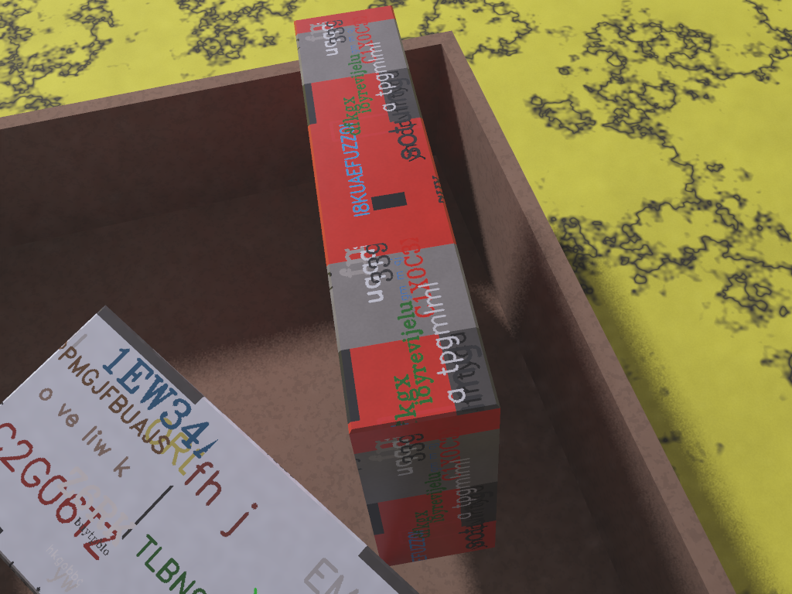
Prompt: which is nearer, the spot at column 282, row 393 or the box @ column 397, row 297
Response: box @ column 397, row 297

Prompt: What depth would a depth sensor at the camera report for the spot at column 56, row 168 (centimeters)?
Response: 37.8

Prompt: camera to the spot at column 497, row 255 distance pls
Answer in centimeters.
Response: 37.4

